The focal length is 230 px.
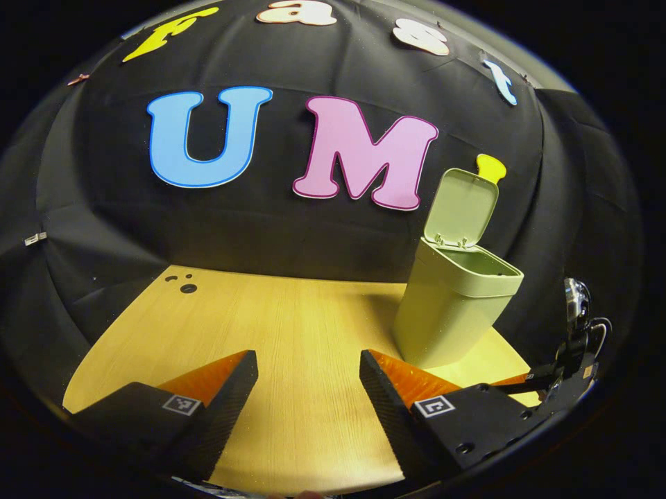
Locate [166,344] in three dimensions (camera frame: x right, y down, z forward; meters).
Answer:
(-0.357, 0.239, 0.342)

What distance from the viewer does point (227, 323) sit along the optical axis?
18.25 inches

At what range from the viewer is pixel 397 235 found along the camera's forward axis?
654mm

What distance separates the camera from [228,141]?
41.2 centimetres

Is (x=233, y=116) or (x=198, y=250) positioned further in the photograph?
(x=198, y=250)

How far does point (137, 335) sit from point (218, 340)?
21.6cm

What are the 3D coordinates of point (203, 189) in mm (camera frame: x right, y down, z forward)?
(-323, -178, 476)

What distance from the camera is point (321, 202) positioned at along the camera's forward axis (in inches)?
22.08

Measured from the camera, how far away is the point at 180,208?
48.7cm

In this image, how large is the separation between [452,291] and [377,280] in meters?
0.401

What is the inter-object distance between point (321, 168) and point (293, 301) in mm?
409

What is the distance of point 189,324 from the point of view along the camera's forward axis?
42.6 centimetres

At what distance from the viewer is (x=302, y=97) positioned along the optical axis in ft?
1.308

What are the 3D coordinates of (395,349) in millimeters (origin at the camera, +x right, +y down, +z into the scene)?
(157, 269, 469)

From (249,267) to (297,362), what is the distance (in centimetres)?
36.2

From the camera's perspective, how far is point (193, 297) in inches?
20.64

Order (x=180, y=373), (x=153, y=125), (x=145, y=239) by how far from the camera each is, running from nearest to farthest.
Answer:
(x=180, y=373)
(x=153, y=125)
(x=145, y=239)

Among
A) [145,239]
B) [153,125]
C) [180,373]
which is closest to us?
[180,373]

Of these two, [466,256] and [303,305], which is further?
[303,305]

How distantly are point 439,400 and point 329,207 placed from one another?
1.789 ft

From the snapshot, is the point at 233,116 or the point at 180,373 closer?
the point at 180,373

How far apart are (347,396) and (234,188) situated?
1.902 feet

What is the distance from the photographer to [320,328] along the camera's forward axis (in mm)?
512
